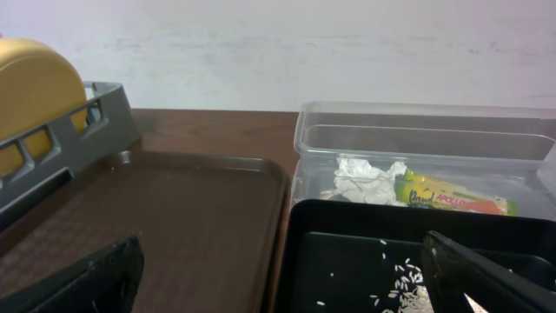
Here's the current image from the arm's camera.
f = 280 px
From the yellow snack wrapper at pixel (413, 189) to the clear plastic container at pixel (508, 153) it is six inches.
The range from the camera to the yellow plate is fourteen inches.
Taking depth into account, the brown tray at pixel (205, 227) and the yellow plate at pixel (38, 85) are eleven inches apart.
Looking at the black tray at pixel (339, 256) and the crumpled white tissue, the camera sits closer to the black tray.
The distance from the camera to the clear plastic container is fifteen inches.
